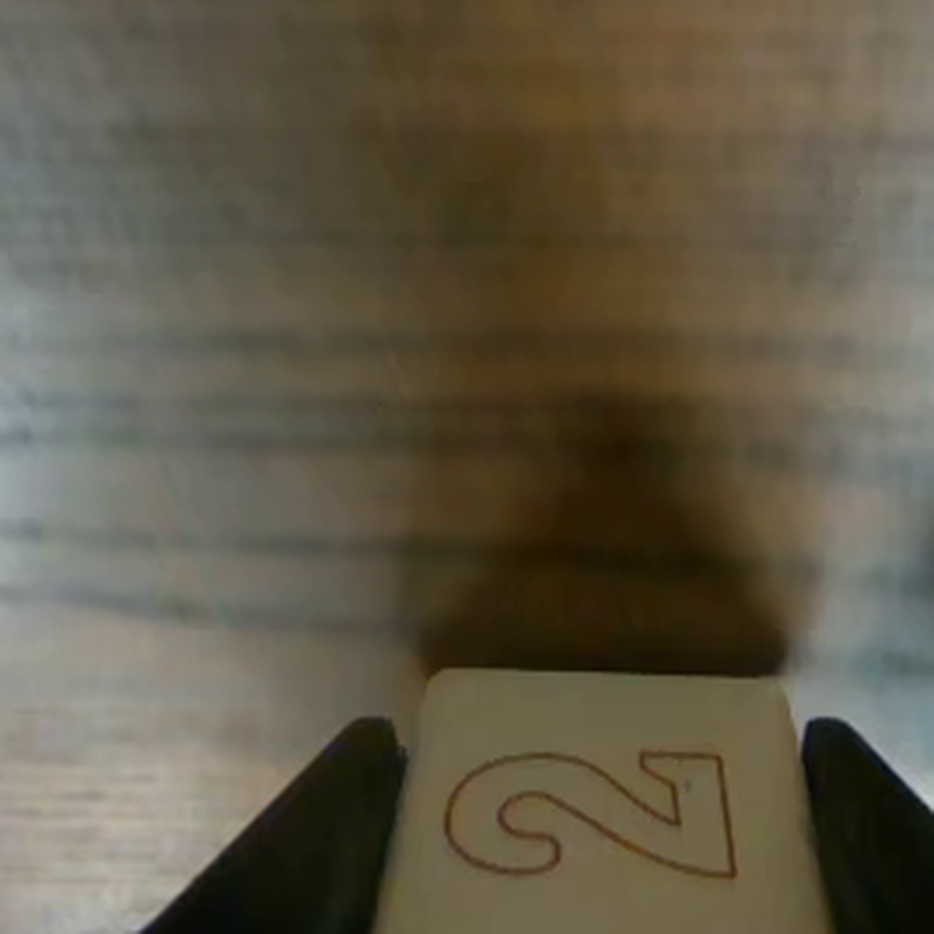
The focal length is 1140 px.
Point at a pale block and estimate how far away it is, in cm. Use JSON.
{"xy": [606, 865], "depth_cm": 7.6}
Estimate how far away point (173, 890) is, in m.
0.120
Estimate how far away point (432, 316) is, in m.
0.080
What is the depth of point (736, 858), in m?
0.077
